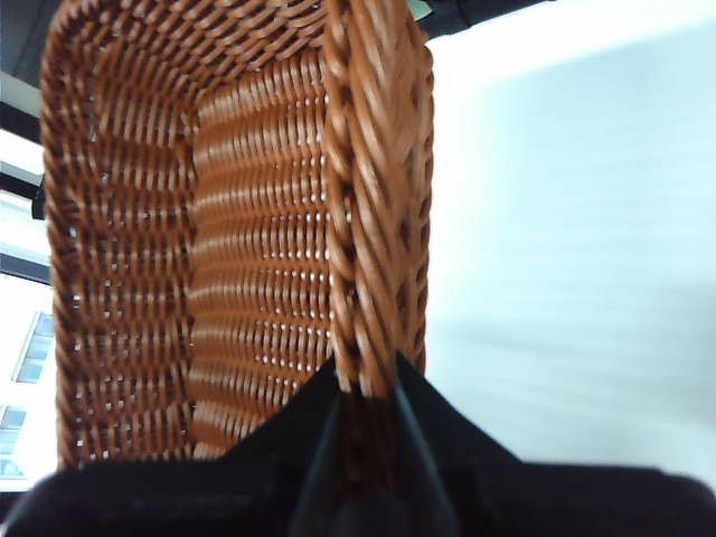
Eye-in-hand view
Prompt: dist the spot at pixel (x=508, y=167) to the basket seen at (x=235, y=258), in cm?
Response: ~22.5 cm.

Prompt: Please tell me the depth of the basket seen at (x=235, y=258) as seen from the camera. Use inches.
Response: ~9.3 in.

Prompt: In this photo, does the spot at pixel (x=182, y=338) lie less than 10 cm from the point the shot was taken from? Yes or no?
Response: No.

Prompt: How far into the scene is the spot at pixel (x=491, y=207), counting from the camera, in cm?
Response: ~37.0 cm.

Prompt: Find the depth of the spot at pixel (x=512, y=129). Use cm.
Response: ~38.1 cm.

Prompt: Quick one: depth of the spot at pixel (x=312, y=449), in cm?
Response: ~8.4 cm.

